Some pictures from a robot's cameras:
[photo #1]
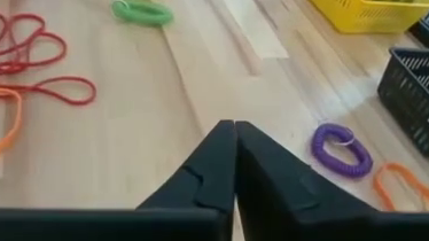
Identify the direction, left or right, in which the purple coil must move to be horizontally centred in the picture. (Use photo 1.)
Left.

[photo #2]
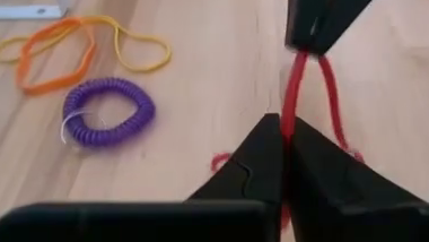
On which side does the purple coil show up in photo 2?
Left.

